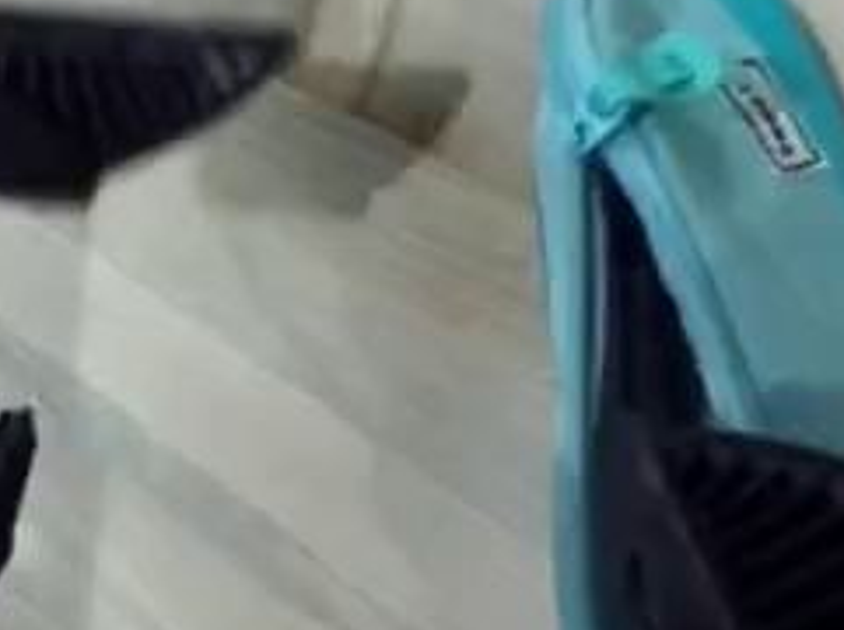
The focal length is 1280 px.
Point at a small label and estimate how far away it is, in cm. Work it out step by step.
Position in the image: (751, 89)
Edges: (737, 67), (799, 168)
Size in pixels = sqrt((799 - 737)**2 + (168 - 67)**2) = 119 px
True size ~ 2.8 cm
Distance = focal length * true size / size in pixels = 1280 * 2.8 / 119 = 30.1 cm
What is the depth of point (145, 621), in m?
0.47
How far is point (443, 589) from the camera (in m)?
0.41
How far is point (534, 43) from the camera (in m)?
0.39
